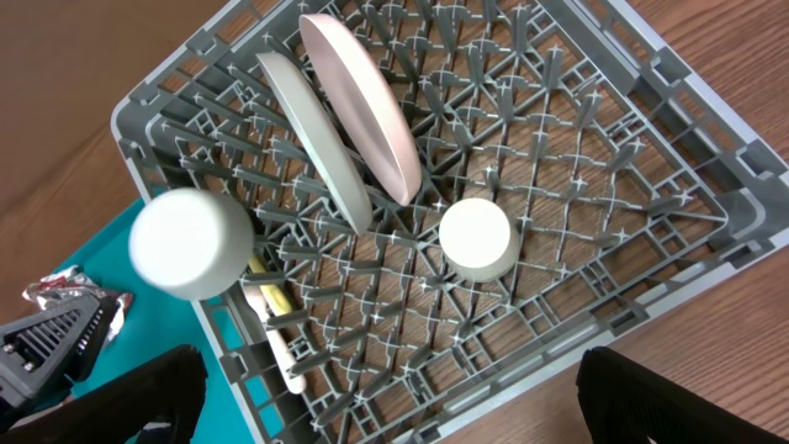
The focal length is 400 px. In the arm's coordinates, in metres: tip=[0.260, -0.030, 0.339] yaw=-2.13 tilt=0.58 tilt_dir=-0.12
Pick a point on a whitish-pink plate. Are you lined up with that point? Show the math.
Whitish-pink plate: pixel (354, 85)
Where the gripper would land: (478, 282)
Offset right in the image ~ -0.071 m
Offset up in the image ~ 0.143 m
Image right, in the arm's axes = (cos(yaw), sin(yaw)) = (cos(-2.13), sin(-2.13)) = (-0.531, -0.848)
Image up, in the arm's axes = (-sin(yaw), cos(yaw)) = (0.848, -0.531)
Move = offset right * image right + offset up * image up = -0.071 * (-0.531, -0.848) + 0.143 * (0.848, -0.531) = (0.159, -0.016) m
Goal = tip + move = (0.260, -0.030) + (0.159, -0.016) = (0.419, -0.046) m
Length of the move = sqrt(0.159**2 + (-0.016)**2) = 0.160 m
Lined up (within 0.02 m)? 0.160 >= 0.02, so no
